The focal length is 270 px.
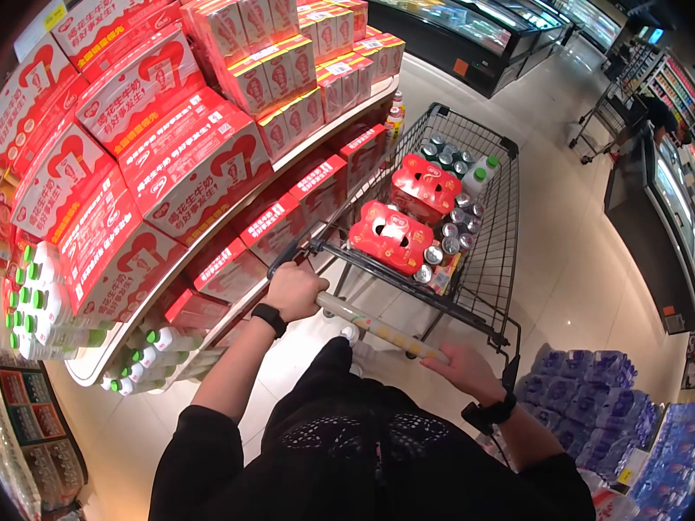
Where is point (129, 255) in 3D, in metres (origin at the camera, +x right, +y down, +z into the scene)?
(-0.420, -0.016, 0.390)

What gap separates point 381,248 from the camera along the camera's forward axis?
0.663 m

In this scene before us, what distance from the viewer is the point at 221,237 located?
66.2 cm

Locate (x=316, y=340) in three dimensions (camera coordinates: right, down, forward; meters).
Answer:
(-0.171, 0.434, 1.407)

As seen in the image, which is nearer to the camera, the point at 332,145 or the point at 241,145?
the point at 241,145

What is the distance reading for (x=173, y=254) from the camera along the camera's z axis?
0.513 metres

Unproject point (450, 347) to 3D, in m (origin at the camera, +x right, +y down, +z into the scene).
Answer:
(0.177, 0.149, 0.420)

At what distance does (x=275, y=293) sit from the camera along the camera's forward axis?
41.8 cm

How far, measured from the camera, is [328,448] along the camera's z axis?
8.20 inches

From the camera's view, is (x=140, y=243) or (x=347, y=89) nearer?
(x=140, y=243)

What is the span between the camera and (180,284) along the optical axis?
2.120ft

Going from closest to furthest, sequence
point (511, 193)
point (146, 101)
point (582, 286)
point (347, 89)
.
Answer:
point (146, 101) < point (347, 89) < point (511, 193) < point (582, 286)

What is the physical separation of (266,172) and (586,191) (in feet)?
10.437

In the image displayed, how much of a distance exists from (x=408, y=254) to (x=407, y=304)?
0.882 metres

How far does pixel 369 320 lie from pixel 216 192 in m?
0.396

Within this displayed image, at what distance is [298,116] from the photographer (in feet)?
1.773

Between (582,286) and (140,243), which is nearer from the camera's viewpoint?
(140,243)

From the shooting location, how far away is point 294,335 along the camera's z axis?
1407 millimetres

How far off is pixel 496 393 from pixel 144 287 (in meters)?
0.736

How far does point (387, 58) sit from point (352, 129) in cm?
26.6

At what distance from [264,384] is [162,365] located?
27.91 inches

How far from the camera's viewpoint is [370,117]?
0.828 meters

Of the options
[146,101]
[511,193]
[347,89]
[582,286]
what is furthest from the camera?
[582,286]
